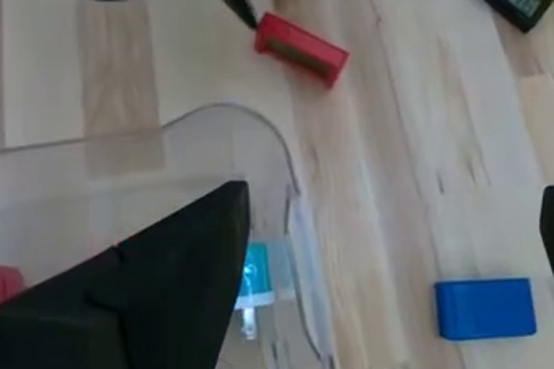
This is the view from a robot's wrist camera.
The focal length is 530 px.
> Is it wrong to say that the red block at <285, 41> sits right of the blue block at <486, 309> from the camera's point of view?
yes
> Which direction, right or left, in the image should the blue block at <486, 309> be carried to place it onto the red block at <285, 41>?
left
